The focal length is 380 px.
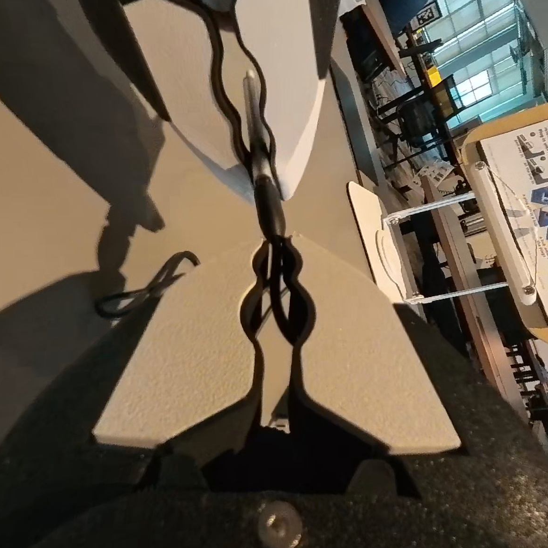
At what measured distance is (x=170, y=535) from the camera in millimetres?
50

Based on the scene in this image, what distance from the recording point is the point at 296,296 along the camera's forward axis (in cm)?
10.1

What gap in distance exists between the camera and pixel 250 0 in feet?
0.420

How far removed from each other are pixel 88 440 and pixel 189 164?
0.225m

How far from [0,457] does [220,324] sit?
4.5 centimetres

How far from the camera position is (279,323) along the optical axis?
0.136 m

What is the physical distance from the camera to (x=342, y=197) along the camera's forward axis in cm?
50.4

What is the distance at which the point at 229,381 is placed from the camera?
7.5 centimetres

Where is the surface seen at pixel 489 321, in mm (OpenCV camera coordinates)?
(1081, 233, 1908)

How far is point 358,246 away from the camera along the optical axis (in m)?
0.495

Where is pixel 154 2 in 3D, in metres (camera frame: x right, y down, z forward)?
(-0.042, -0.095, 0.128)

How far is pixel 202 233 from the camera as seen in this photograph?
0.251m

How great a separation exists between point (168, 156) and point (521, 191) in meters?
0.508
